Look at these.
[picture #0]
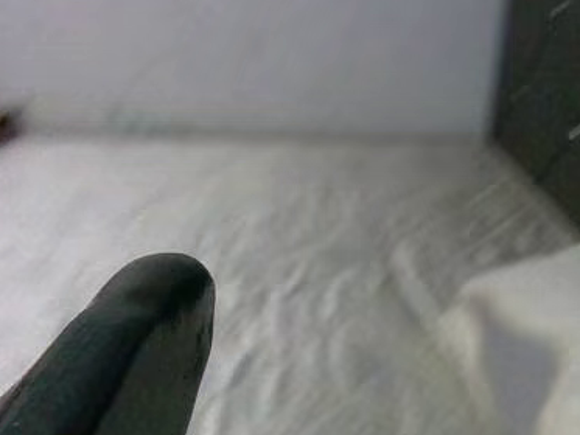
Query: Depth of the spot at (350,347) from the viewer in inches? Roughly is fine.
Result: 31 inches
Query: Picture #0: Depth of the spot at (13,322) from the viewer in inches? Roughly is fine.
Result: 33 inches
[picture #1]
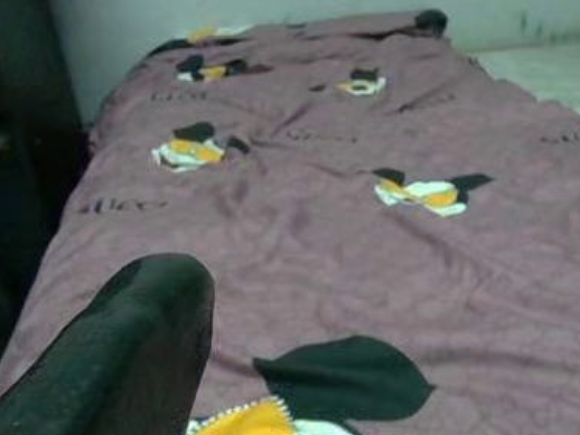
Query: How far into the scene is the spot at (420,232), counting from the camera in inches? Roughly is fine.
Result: 21 inches
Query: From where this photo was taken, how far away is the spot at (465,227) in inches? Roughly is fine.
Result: 21 inches
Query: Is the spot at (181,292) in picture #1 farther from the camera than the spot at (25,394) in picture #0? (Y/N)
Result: Y
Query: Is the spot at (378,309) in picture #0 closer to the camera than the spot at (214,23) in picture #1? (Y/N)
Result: Y
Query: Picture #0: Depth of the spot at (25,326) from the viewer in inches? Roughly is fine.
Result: 33 inches
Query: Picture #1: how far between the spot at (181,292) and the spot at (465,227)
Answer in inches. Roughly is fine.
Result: 19 inches
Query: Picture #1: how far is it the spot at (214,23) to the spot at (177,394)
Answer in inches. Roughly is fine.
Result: 53 inches
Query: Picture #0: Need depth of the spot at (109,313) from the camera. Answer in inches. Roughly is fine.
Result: 3 inches
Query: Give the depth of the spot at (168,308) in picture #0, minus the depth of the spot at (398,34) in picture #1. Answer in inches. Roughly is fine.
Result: -47 inches
